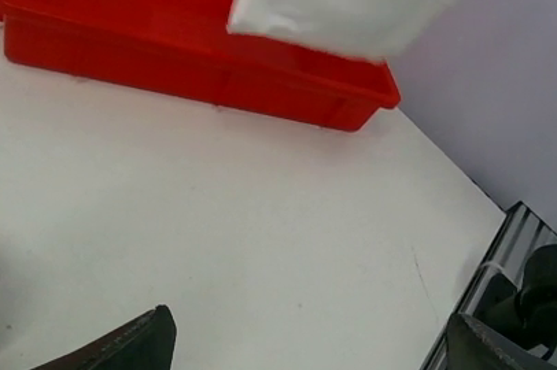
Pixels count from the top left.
How much further along its pointing direction must the tool tip go to reach the level of the red tray at <168, 50>, in inches? Roughly is fine. Just the number.
Answer: 15
Does the end effector have to travel left to line up with the red tray at <168, 50>?
Answer: Yes.
